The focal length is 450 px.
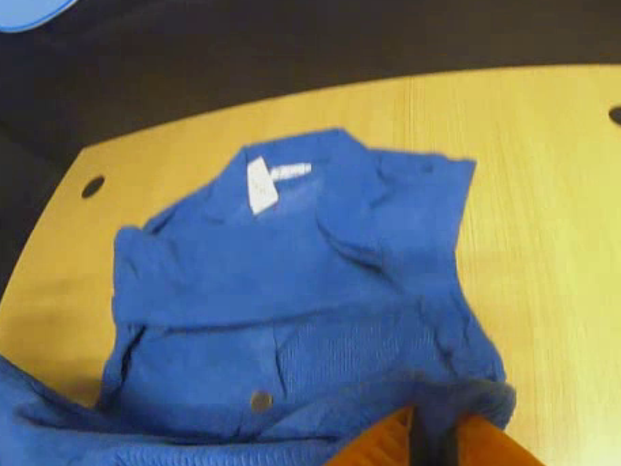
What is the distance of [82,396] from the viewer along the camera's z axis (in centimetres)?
44.4

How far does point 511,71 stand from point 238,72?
16.77 inches

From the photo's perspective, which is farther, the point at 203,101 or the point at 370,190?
the point at 203,101

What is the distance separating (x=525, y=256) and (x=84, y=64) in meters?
0.76

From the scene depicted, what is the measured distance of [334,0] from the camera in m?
0.52

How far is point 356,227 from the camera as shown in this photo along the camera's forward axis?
44.9 centimetres

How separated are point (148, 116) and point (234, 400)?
0.62 m

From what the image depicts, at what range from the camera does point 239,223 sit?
1.719 ft

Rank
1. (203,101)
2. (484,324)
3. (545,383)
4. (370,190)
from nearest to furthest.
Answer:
(545,383)
(484,324)
(370,190)
(203,101)

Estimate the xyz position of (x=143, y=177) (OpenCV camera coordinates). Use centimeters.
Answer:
(-28.7, -10.5, 69.5)

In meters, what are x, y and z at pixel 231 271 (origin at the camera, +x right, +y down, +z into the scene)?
(-0.086, 0.045, 0.466)

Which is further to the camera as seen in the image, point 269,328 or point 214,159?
point 214,159

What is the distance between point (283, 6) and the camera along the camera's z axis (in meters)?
0.53

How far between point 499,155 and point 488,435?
1.394ft

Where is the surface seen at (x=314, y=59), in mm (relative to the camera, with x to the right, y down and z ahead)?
(-7, -297, 617)

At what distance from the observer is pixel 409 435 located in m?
0.12

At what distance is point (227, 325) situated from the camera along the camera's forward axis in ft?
1.34

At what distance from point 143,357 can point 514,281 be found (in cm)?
37.9

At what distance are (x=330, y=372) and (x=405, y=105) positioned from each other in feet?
1.40

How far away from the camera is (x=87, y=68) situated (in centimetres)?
65.2

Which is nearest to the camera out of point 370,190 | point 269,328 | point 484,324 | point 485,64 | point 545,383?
point 545,383

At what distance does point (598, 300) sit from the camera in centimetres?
30.7

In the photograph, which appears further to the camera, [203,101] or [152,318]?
[203,101]
